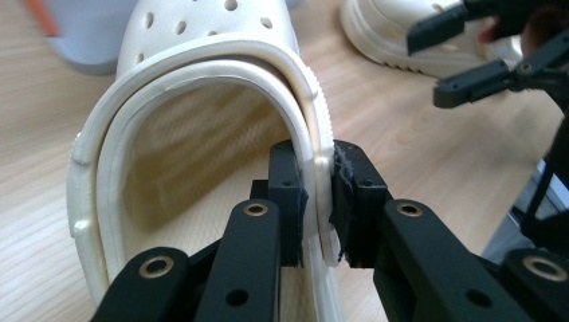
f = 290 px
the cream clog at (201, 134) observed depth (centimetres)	15.3
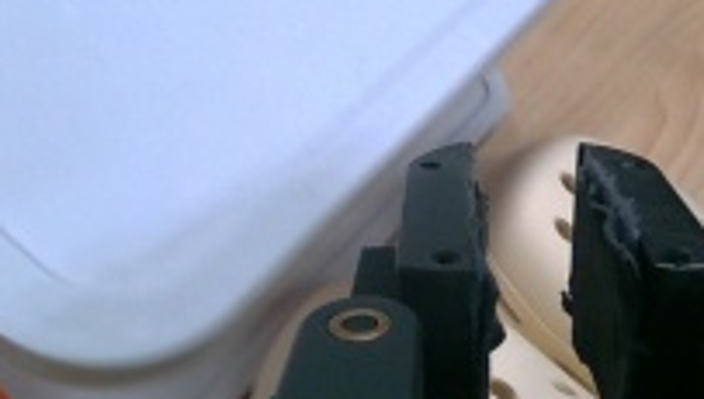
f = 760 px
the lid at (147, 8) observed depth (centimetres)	12.8
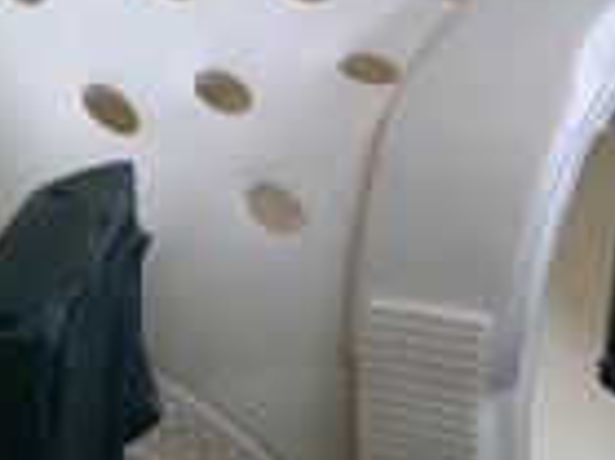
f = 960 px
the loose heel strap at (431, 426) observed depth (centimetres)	11.5
